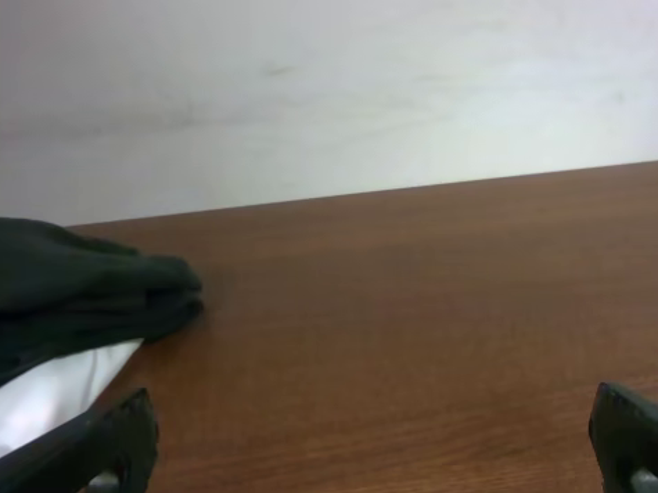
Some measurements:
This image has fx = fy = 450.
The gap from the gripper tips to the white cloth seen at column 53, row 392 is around 11 inches.
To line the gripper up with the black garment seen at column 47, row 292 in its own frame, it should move 8 inches left and 3 inches down.
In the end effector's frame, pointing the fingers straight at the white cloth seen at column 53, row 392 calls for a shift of 8 inches left and 5 inches down.
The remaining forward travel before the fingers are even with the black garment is 7 inches.
